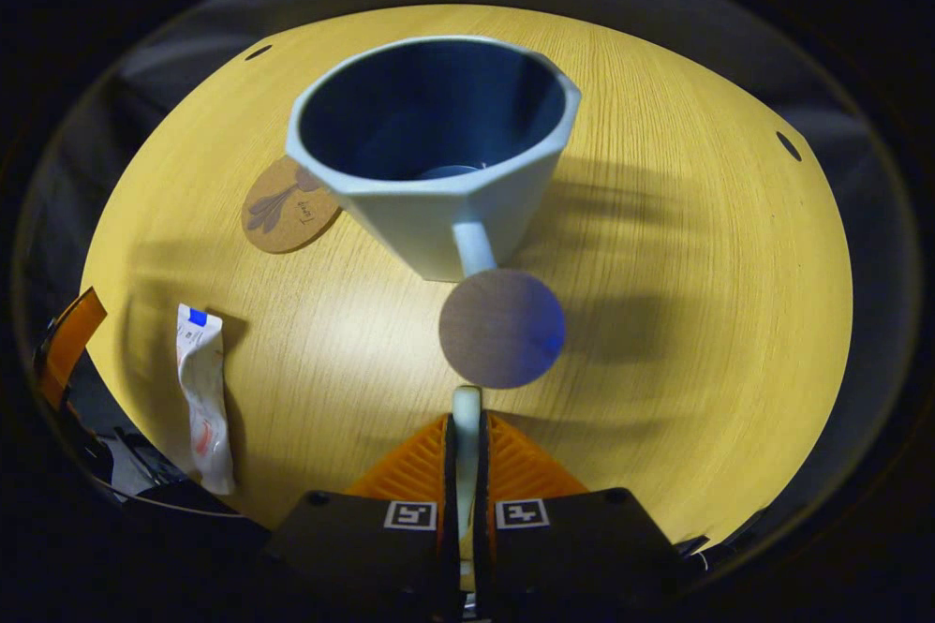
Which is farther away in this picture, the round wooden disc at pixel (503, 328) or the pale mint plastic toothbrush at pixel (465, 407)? The pale mint plastic toothbrush.
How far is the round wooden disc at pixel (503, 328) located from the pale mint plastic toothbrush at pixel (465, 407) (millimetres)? 93mm.
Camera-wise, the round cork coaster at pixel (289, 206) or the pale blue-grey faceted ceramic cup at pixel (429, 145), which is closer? The pale blue-grey faceted ceramic cup.
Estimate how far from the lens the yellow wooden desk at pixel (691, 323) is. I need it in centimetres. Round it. 12cm.
